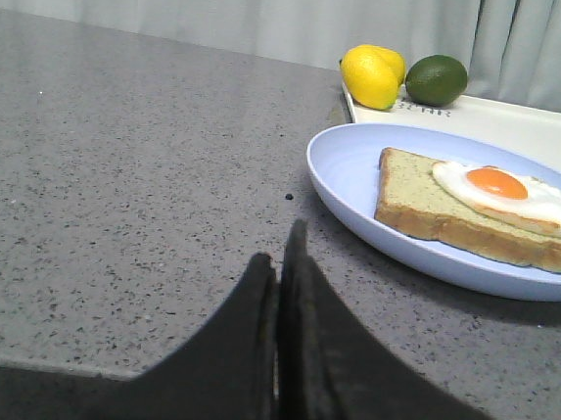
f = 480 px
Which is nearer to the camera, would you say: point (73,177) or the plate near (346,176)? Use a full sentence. When point (73,177) and the plate near (346,176) are compared by distance to the camera, the closer is point (73,177).
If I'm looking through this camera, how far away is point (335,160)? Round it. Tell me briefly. The distance from the camera to point (335,160) is 38 cm.
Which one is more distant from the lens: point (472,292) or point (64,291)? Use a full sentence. Of point (472,292) and point (64,291), the one with the larger depth is point (472,292).
